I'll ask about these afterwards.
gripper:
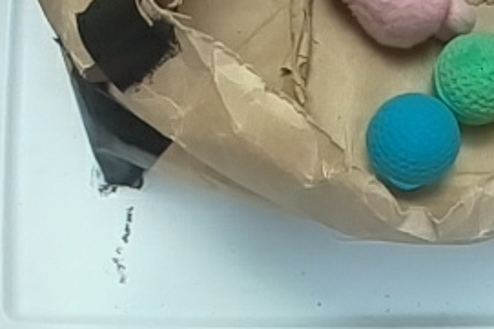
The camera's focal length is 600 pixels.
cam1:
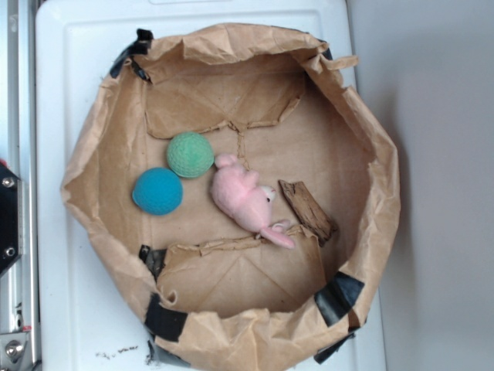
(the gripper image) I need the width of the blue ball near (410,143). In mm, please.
40
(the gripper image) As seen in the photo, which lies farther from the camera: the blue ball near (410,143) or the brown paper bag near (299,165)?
blue ball
